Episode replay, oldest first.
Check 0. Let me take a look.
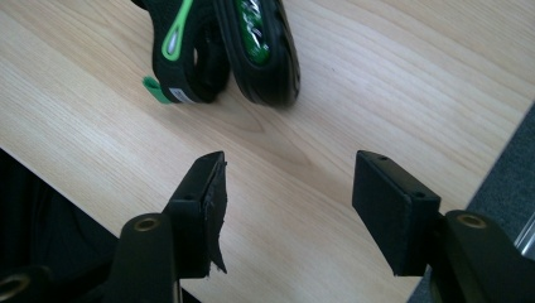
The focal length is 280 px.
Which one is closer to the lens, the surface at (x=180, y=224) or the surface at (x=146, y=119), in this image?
The surface at (x=180, y=224).
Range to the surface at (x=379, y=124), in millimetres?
Approx. 191 millimeters.
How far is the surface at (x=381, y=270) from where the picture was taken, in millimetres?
Approx. 182 millimeters.
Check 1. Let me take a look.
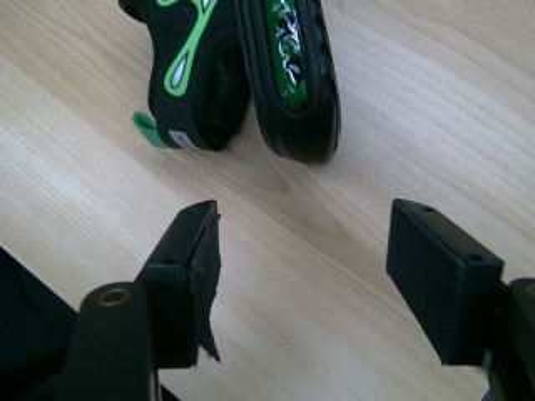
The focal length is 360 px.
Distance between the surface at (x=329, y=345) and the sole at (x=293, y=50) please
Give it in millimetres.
Approx. 142 millimeters.
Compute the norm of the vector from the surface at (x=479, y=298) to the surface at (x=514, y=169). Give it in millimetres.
Approx. 153 millimeters.
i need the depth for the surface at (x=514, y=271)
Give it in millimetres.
Approx. 185 millimeters.
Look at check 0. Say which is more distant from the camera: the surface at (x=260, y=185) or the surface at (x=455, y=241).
The surface at (x=260, y=185).
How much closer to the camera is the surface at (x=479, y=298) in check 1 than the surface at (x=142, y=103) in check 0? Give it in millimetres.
130 millimeters.
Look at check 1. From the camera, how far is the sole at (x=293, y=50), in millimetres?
Approx. 129 millimeters.
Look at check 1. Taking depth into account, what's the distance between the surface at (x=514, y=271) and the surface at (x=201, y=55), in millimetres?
Approx. 185 millimeters.
